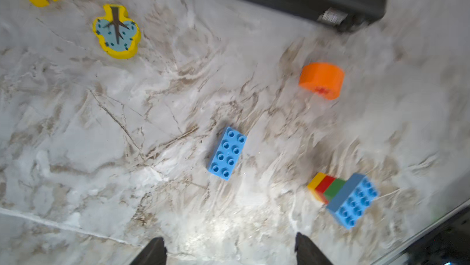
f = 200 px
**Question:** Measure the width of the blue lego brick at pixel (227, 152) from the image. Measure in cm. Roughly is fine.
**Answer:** 3

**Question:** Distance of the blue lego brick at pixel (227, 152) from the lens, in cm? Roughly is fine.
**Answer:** 27

